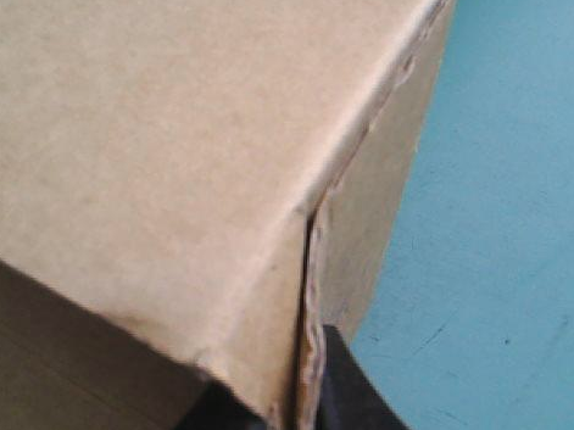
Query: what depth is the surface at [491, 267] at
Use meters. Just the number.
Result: 0.370
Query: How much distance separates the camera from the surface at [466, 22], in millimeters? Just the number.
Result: 465
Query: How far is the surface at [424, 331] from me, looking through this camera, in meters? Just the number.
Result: 0.348
